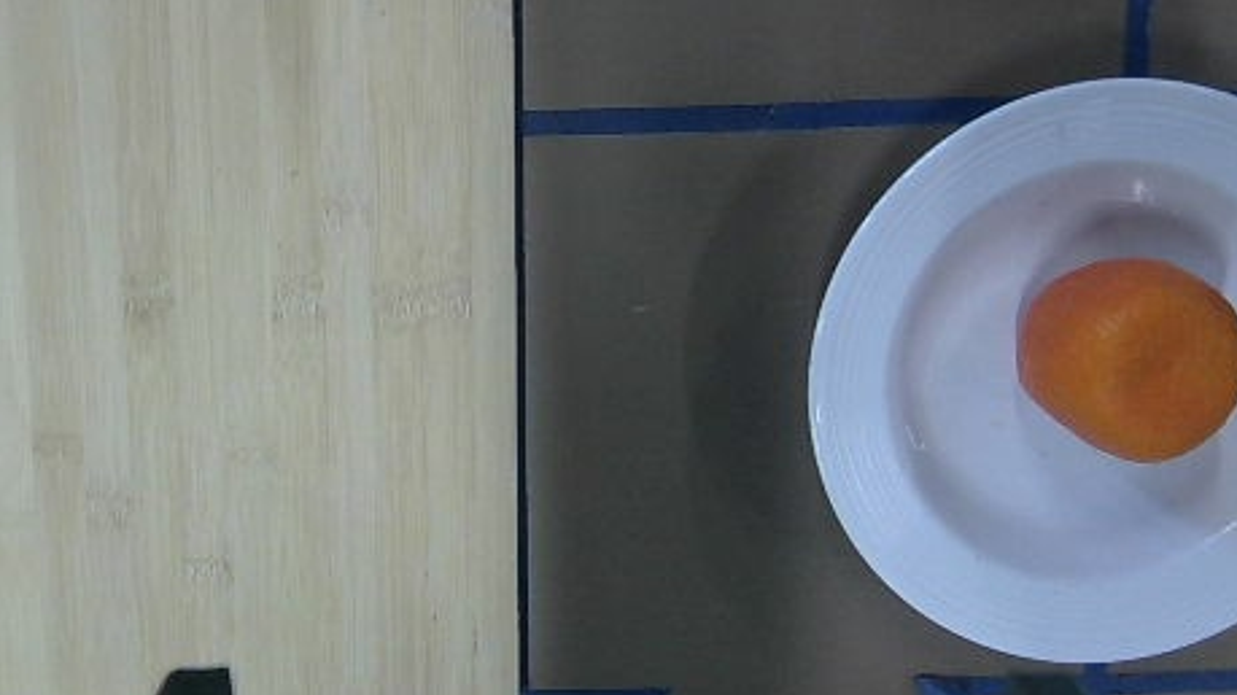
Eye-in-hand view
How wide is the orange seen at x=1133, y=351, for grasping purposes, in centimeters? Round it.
about 8 cm
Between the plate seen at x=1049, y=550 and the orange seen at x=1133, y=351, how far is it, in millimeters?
about 105 mm
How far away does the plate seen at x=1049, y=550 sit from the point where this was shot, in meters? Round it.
about 0.50 m
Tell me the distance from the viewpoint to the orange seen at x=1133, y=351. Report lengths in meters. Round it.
about 0.43 m
